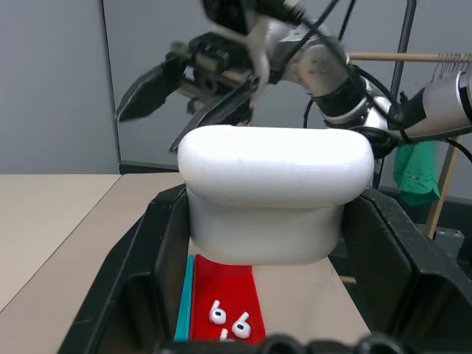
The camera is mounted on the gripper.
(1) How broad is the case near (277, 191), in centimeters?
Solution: 4.7
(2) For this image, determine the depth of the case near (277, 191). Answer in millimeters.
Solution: 75
